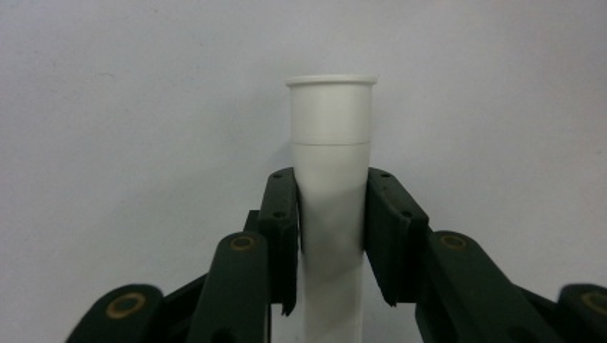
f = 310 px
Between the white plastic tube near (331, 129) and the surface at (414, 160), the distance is 74mm.
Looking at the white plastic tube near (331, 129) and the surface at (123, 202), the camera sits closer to the white plastic tube near (331, 129).
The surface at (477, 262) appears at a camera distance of 61mm.
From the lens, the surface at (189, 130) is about 135mm away.
